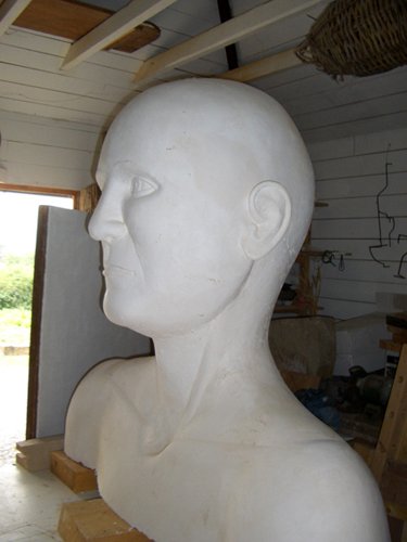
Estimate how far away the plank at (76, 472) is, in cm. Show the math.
Edges: (50, 460), (97, 489)
Actual size ≈ 33.4 cm
Apparent size = √((97 − 50)² + (489 − 460)²) = 55 px
Focal length ≈ 550 px
Depth = focal length × actual size / apparent size = 550 × 33.4 / 55 = 334.0 cm
